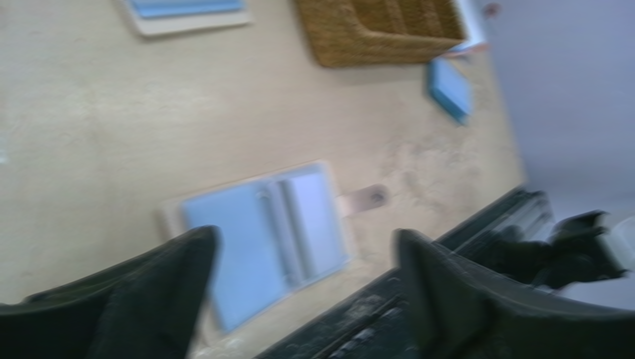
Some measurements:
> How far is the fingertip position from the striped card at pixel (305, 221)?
133mm
